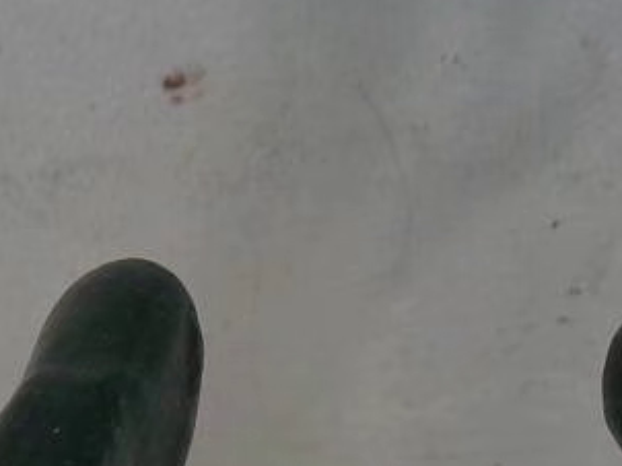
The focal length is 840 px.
Camera-to-surface at [402, 359] range? Report lengths in inches. Roughly is fine.
16 inches

Would you say the surface at [307, 194] is behind the surface at [454, 386], depth-wise, from the camera's view? Return a boolean.
false

Distance, the surface at [511, 118] to the surface at [382, 388]? Report lengths in inches. Roughly is fine.
7 inches

